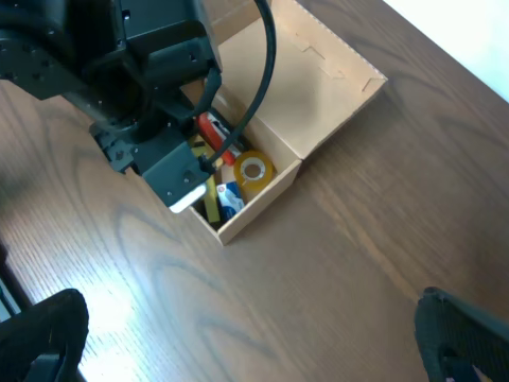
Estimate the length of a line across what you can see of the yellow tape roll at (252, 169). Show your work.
Actual size ≈ 5.5 cm
Opposite edges: (239, 184), (266, 157)
Size in the image = sqrt((266 - 239)^2 + (184 - 157)^2) = 38 px
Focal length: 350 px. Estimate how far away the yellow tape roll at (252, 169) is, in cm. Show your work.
Distance = focal length * actual size / size in the image = 350 * 5.5 / 38 = 50.7 cm
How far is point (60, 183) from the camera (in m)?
0.506
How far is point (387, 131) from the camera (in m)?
0.531
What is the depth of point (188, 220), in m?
0.490
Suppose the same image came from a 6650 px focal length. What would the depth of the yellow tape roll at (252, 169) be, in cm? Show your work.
Distance = focal length * actual size / size in the image = 6650 * 5.5 / 38 = 962.5 cm
